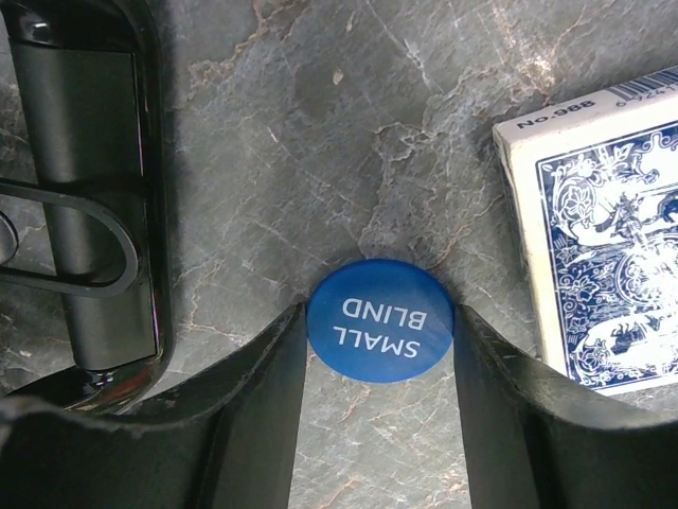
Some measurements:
[INFO] the spot at pixel (430, 375)/the spot at pixel (673, 34) farther from lens: The spot at pixel (430, 375)
[INFO] the spot at pixel (429, 420)/the spot at pixel (168, 208) farther from lens: The spot at pixel (429, 420)
[INFO] the spot at pixel (342, 380)/the spot at pixel (200, 203) farther from lens: The spot at pixel (342, 380)
[INFO] the spot at pixel (605, 364) camera depth: 128 mm
[INFO] distance from the spot at pixel (200, 203) to the spot at pixel (342, 380): 79 mm
